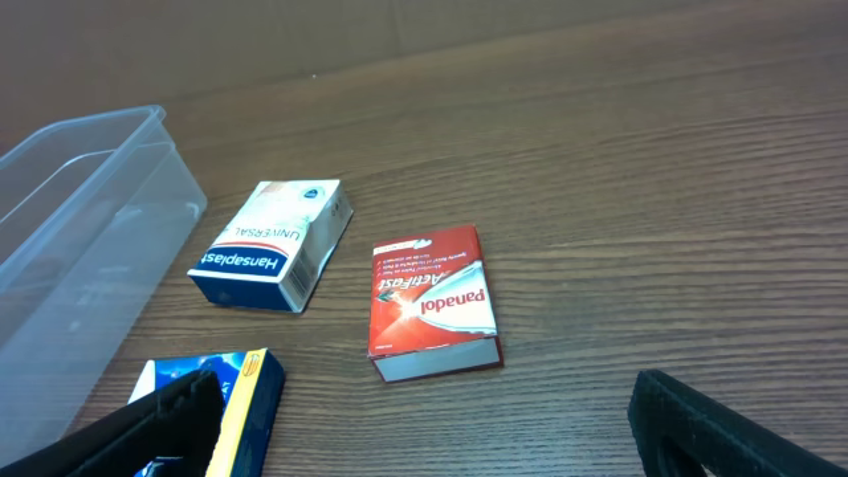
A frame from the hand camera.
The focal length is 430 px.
Suppose a half-photo thumbnail must include the container near <104, 200>. Which half, right or left, should it show?
(A) left
(B) right
(A)
Moving the container near <104, 200> which way, left or right, would make it more off-centre in the picture?
(A) left
(B) right
(A)
